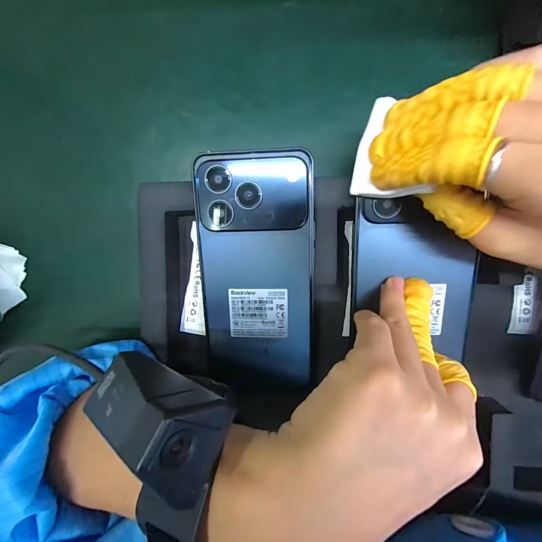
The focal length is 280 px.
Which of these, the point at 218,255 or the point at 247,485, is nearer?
the point at 247,485

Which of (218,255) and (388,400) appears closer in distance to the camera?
(388,400)

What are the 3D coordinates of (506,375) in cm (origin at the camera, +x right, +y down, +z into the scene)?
(16.7, 7.4, 19.6)

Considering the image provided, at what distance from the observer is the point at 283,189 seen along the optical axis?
16.9cm

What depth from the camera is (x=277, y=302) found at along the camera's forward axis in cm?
18.6

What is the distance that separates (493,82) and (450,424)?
13.7cm

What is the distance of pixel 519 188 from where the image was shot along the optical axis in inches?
3.90

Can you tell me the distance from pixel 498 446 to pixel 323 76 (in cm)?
28.1

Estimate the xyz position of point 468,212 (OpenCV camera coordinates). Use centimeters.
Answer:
(9.2, -2.7, 12.8)

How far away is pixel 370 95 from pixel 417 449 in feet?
0.727

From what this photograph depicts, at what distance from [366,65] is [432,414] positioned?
0.228m

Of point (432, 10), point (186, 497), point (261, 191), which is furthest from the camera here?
point (432, 10)

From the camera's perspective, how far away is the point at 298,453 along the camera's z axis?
0.104 m

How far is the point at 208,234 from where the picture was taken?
0.587 ft

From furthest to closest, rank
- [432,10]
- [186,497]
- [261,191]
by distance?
[432,10] → [261,191] → [186,497]

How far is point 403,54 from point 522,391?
0.255 m

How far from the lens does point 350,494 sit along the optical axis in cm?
9.7

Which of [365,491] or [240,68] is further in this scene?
[240,68]

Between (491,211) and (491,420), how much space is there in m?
0.140

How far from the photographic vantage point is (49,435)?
14.1 cm

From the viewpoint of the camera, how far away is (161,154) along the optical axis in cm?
22.1

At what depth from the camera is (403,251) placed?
0.180 meters

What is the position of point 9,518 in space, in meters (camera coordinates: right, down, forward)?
(-0.109, 0.104, 0.116)
